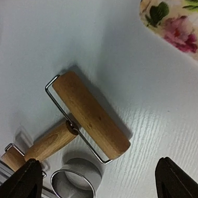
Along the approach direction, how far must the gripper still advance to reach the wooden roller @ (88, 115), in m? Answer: 0.083m
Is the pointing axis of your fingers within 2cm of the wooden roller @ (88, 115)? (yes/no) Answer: no
